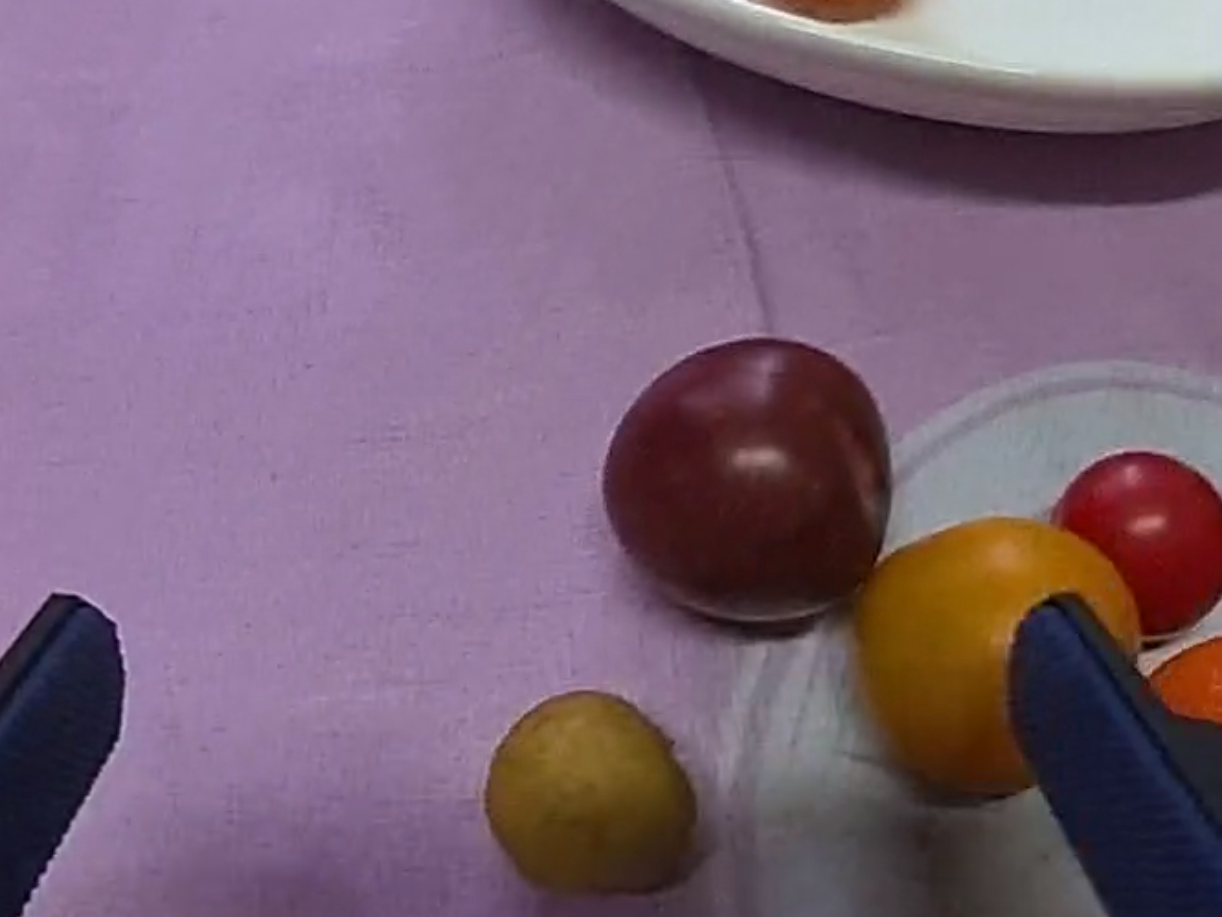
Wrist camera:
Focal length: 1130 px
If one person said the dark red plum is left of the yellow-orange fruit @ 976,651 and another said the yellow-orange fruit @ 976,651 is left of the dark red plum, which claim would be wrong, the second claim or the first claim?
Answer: the second claim
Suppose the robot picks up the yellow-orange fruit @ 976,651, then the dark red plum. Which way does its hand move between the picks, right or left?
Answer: left
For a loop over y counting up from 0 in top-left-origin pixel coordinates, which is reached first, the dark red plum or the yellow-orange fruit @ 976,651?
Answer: the dark red plum
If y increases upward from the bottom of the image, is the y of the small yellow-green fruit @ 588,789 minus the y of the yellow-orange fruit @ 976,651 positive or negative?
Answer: negative
